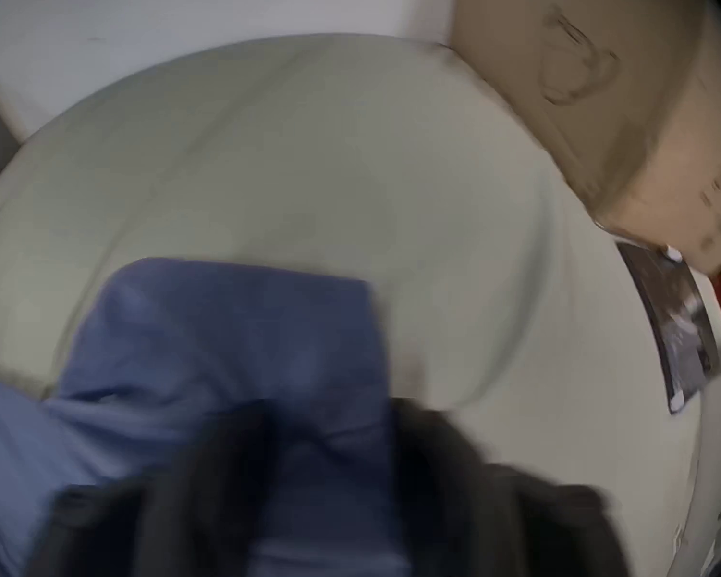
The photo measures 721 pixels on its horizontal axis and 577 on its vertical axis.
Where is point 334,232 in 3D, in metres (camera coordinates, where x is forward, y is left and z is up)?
(0.153, 0.015, 0.032)

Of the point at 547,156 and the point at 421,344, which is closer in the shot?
the point at 421,344

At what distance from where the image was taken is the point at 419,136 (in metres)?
0.22

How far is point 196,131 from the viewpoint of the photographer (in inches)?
7.99

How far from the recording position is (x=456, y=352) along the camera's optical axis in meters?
0.13

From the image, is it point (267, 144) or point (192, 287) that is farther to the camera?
point (267, 144)

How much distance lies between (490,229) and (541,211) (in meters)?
0.07

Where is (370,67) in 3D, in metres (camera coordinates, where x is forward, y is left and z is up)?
(0.314, -0.026, 0.321)

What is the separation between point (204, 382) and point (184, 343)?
0.87 inches

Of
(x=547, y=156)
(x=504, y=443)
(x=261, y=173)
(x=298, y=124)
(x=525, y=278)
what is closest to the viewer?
(x=504, y=443)

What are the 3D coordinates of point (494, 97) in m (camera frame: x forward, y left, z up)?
(0.318, -0.213, 0.284)

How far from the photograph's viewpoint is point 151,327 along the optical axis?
111 millimetres

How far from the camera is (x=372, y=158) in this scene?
0.19 m

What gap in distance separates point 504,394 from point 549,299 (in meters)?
0.07

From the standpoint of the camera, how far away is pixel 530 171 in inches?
8.55

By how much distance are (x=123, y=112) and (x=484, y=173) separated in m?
0.50

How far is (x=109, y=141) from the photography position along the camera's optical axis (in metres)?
0.20

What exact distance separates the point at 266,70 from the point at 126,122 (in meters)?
0.21

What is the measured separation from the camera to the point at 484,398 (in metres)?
0.12

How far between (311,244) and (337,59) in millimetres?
382

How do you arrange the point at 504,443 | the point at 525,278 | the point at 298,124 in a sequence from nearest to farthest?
the point at 504,443 → the point at 525,278 → the point at 298,124

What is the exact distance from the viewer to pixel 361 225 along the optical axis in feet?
0.52

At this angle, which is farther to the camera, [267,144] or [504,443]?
[267,144]
